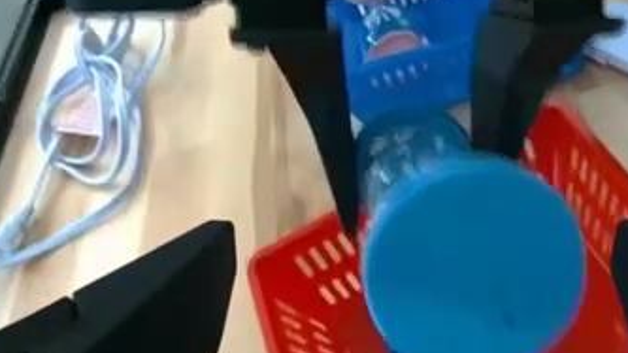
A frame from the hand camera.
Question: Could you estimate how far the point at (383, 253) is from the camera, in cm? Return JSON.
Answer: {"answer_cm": 11.2}

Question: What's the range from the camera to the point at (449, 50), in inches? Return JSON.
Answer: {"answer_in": 12.0}

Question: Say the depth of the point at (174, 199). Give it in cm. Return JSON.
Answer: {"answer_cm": 39.2}

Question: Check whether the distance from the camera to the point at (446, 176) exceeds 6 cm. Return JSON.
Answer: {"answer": true}

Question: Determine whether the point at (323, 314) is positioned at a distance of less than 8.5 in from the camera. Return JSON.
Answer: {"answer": false}

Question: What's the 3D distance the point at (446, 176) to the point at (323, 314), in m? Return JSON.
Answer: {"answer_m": 0.191}

